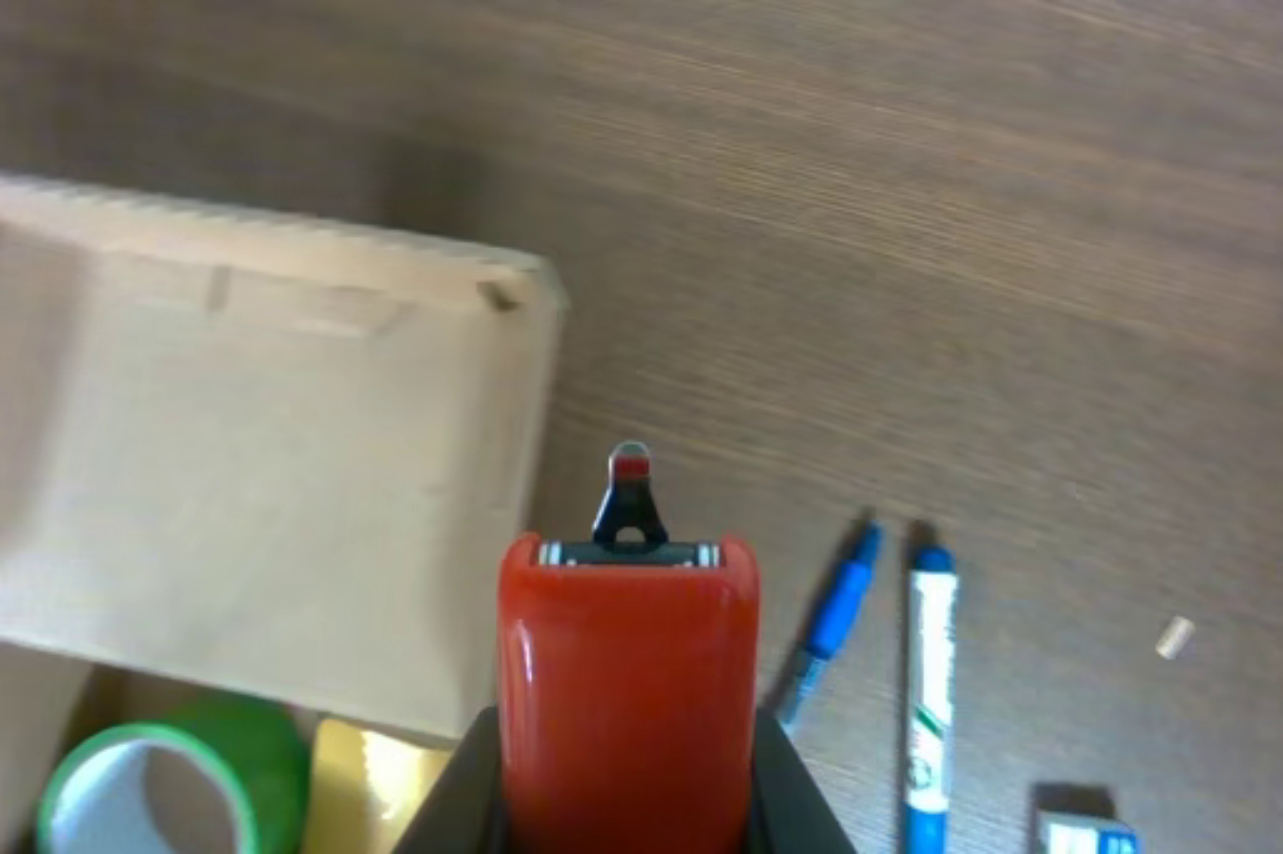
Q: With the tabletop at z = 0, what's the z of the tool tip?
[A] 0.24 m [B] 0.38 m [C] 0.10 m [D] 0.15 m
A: A
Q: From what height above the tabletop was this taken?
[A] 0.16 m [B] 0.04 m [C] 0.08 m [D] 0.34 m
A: D
